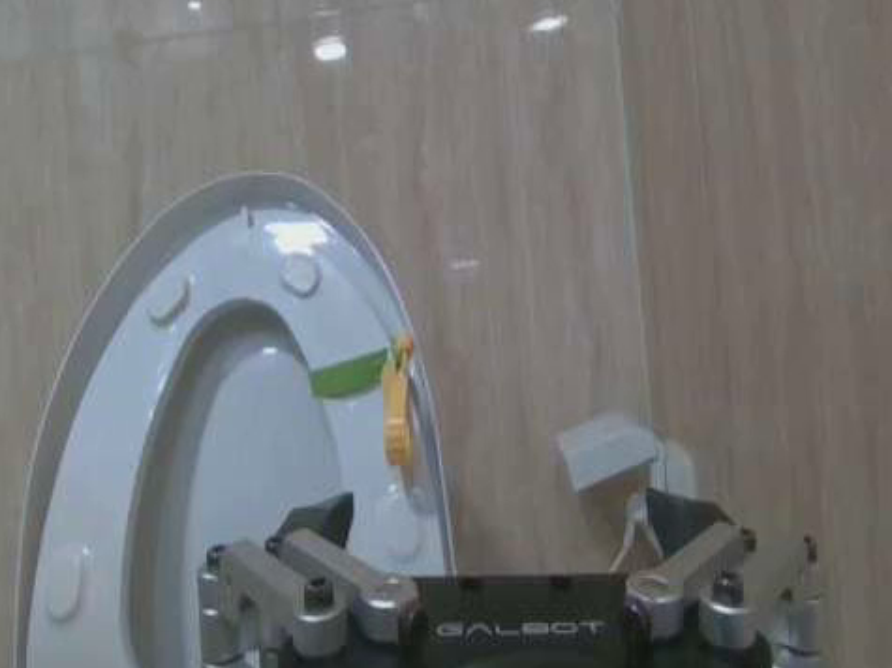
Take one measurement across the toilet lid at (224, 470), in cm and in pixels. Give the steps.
Actual size ≈ 37.1 cm
Endpoints: (32, 470), (442, 470)
Size in pixels = 442 − 32 = 410 px
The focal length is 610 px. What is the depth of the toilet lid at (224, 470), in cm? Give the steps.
Distance from the camera = focal length × actual size ÷ size in pixels = 610 × 37.1 ÷ 410 = 55.2 cm
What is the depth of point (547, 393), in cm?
87.6
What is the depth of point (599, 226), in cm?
89.2
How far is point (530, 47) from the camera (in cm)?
90.4
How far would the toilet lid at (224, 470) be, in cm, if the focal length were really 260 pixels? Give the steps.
Distance from the camera = focal length × actual size ÷ size in pixels = 260 × 37.1 ÷ 410 = 23.5 cm
